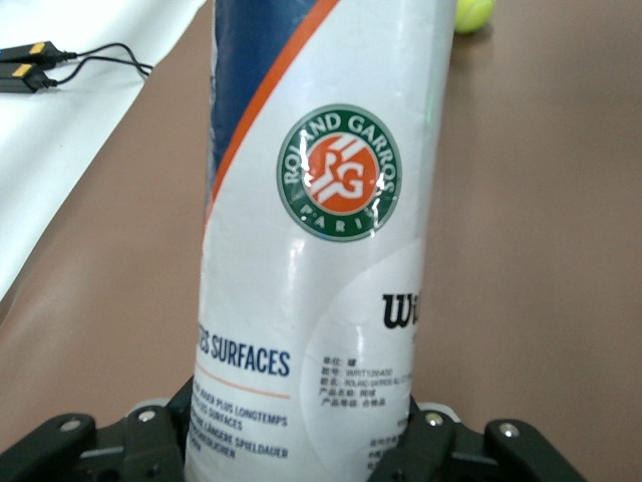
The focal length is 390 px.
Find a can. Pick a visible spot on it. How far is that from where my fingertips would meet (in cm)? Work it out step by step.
Where the fingertips would meet: at (299, 392), depth ≈ 16.4 cm
Can: at (328, 87), depth ≈ 8.7 cm
Forward = object depth - fingertip depth = 8.7 - 16.4 = -7.7 cm
Right of the fingertips ≈ 1.1 cm
Down from the fingertips ≈ -9.8 cm
Total distance = √(forward² + right² + down²) = √((-7.7)² + 1.1² + (-9.8)²) = 12.5 cm
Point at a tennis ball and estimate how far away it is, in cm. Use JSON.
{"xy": [464, 19], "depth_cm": 50.3}
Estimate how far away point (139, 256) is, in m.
0.434
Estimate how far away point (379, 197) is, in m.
0.096
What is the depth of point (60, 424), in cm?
10.4
